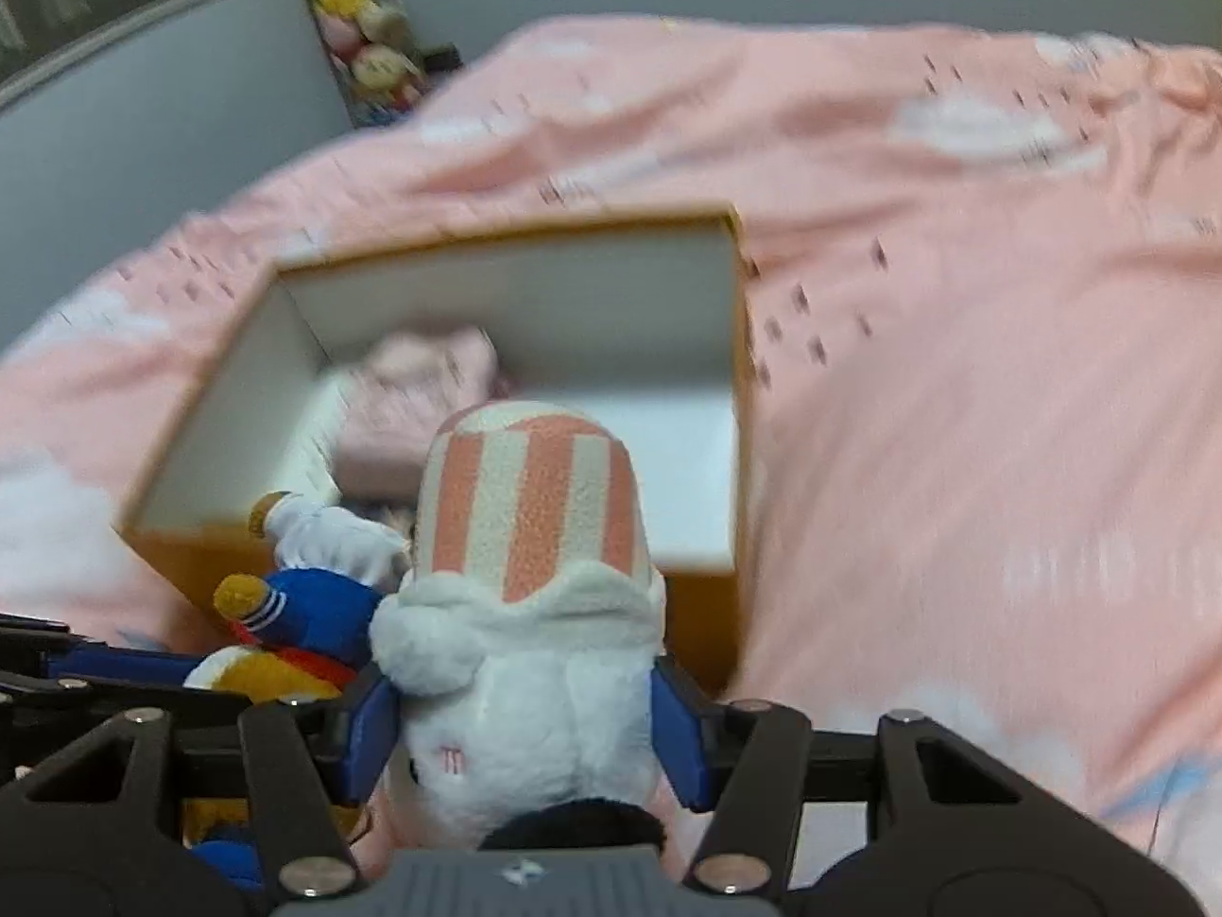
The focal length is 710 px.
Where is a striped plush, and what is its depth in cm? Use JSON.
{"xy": [531, 623], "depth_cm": 12.8}
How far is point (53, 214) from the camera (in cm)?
119.9
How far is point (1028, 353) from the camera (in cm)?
25.2
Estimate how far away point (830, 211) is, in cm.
46.0
